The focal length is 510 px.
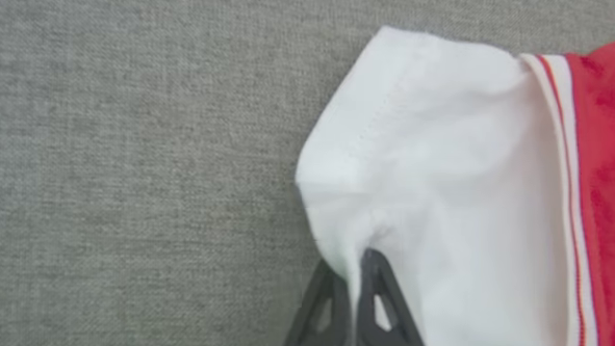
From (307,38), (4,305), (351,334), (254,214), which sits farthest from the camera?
(307,38)

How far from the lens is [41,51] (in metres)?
0.136

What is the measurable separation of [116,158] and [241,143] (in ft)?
0.108

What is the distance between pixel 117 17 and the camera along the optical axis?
14.5 centimetres

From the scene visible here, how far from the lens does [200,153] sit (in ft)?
0.458

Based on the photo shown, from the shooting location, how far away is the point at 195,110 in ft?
0.469

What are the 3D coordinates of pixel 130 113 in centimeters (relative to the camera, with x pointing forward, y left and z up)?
(13.8, 4.6, 1.5)

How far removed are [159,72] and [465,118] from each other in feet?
0.294

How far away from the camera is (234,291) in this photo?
0.132 metres

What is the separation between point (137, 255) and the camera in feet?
0.421

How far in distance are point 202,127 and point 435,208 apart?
0.069 meters

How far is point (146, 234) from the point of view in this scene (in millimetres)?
130

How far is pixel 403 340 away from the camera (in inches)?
3.04

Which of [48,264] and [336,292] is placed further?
[48,264]

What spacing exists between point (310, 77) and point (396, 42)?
2.8cm

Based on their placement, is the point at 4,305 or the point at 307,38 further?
the point at 307,38

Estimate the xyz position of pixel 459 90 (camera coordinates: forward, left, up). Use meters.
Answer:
(0.155, -0.046, 0.025)

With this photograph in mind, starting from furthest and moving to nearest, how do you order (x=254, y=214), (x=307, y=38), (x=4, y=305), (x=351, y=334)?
(x=307, y=38) > (x=254, y=214) > (x=4, y=305) > (x=351, y=334)

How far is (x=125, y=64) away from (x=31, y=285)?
0.061 m

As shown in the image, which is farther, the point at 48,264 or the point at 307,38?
the point at 307,38

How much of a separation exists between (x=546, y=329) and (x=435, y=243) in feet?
0.143

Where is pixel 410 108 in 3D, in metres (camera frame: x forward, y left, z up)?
(0.151, -0.030, 0.019)

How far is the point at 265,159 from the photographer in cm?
14.5
